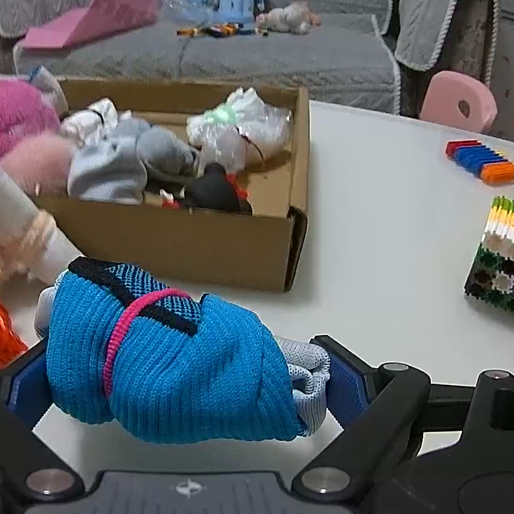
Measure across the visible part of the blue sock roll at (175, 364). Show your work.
Actual span ≈ 6.8 cm
Endpoints: (48, 325), (296, 401)
Span in the image = √((296 − 48)² + (401 − 325)²) = 259 px
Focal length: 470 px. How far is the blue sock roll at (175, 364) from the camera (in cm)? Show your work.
Depth = focal length × actual span / span in the image = 470 × 6.8 / 259 = 12.3 cm
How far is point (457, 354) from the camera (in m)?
0.197
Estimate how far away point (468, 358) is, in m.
0.193
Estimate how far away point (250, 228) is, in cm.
21.8
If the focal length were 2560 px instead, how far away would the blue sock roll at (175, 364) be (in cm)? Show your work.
Depth = focal length × actual span / span in the image = 2560 × 6.8 / 259 = 67.2 cm
